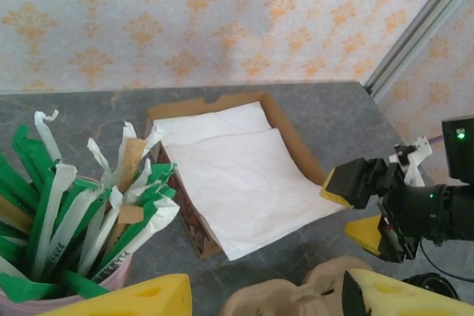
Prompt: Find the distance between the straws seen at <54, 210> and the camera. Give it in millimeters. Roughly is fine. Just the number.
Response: 237

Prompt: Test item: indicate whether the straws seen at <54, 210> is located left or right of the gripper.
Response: left

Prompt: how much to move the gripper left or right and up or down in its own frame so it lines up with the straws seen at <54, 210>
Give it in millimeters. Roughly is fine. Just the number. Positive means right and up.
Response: [-139, -64]

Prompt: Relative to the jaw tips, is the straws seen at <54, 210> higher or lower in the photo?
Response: higher

